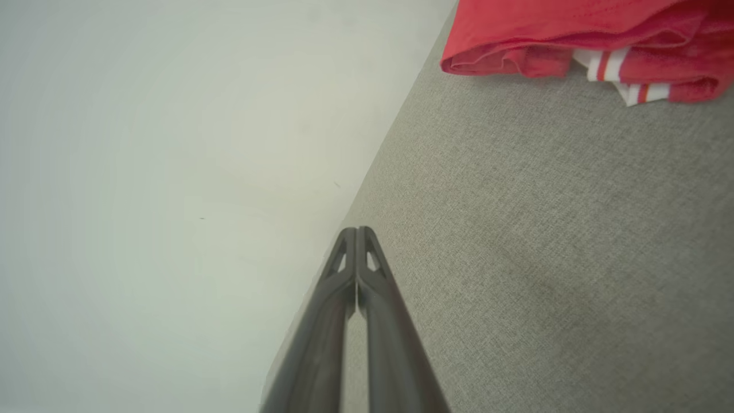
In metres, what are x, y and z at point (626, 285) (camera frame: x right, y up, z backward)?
(0.116, -0.026, -0.122)

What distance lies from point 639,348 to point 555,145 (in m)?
0.117

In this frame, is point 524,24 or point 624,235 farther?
point 524,24

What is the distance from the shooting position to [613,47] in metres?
0.116

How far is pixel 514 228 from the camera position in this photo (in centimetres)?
18.0

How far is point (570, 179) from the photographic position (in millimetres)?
158

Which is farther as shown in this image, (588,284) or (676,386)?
(588,284)

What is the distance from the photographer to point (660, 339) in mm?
108

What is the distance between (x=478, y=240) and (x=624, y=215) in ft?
0.279

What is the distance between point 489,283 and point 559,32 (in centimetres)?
14.3

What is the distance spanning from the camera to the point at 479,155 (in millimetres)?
232

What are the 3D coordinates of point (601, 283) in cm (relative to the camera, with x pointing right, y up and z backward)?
(11.1, -2.6, -13.1)

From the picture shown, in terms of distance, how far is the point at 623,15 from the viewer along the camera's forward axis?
0.115 m

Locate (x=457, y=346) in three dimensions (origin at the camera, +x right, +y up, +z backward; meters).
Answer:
(0.061, -0.079, -0.190)

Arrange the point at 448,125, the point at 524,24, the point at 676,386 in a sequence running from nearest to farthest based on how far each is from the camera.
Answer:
the point at 676,386, the point at 524,24, the point at 448,125

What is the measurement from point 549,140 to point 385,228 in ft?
0.663

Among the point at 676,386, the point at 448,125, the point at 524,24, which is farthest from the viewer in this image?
the point at 448,125

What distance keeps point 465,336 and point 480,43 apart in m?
0.194

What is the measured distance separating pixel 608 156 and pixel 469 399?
0.519 ft

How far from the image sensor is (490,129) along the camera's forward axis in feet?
0.760

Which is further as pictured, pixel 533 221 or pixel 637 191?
pixel 533 221

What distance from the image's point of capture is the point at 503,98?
0.229 m

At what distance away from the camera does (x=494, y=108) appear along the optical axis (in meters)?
0.236
